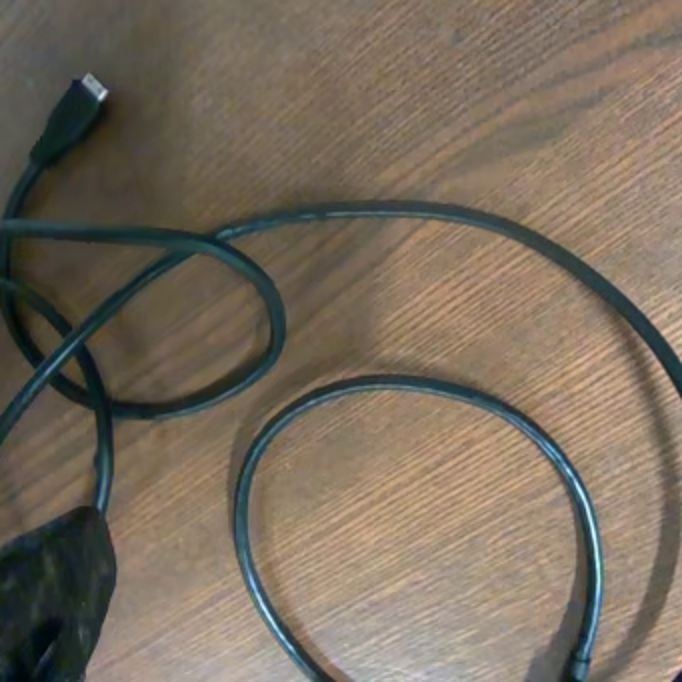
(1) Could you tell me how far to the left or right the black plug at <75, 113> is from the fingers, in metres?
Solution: Left: 0.144 metres
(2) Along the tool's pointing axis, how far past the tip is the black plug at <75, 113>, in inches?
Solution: About 7.7 inches
